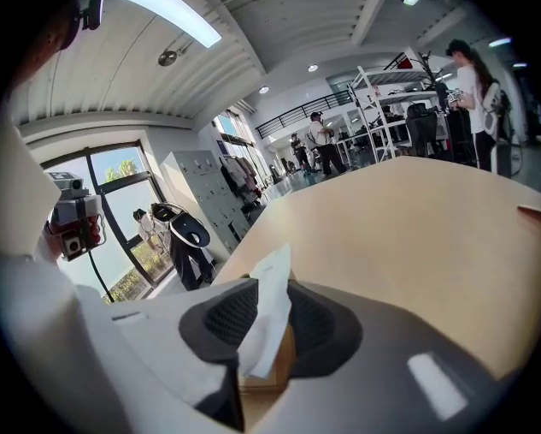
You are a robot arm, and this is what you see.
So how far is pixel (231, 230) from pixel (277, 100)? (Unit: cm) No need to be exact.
Around 564 cm, point to point.

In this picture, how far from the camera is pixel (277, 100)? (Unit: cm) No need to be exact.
431 cm from the camera.

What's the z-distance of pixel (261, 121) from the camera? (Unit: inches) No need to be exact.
Close to 191 in.

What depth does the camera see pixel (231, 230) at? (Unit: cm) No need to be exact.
That's 213 cm.

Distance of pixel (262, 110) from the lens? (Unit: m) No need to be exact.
About 4.63 m.

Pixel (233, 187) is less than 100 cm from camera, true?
nope

